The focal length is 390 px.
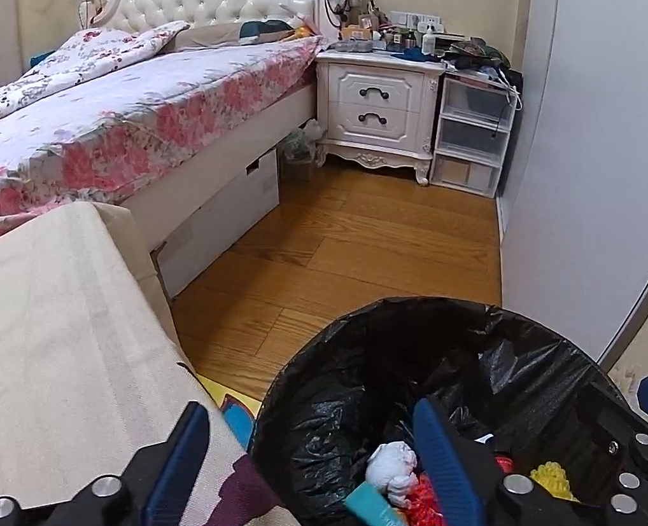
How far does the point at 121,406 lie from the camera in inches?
5.76

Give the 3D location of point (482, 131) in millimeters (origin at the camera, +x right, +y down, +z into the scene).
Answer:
(685, -586, 1543)

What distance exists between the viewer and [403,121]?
159.4 cm

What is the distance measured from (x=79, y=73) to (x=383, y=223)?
1365 mm

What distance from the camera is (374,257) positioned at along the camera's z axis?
4.275 feet

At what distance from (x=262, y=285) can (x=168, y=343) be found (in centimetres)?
100.5

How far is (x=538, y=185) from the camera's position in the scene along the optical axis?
37.94 inches

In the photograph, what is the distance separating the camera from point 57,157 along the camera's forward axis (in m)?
0.564

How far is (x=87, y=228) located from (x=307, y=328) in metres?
0.823

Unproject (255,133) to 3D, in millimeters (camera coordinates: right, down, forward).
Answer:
(-226, -441, 1259)

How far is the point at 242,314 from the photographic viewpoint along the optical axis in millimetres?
1082

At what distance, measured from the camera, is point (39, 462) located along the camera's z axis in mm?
119

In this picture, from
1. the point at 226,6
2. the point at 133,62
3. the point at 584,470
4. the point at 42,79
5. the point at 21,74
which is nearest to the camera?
the point at 584,470

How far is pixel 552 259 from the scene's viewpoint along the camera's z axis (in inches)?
29.13

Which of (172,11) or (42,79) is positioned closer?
(42,79)

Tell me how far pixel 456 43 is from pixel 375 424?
1686 mm

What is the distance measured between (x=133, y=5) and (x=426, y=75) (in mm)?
1889

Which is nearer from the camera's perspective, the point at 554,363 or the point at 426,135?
the point at 554,363

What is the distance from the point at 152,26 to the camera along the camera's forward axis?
1925mm

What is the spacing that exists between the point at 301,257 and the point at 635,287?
1.037 meters

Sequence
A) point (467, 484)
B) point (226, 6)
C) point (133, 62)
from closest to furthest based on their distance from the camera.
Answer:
point (467, 484)
point (133, 62)
point (226, 6)

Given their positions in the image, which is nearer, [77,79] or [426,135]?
[77,79]

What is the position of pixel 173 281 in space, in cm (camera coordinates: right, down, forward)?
(-44.4, 4.8, 109.5)
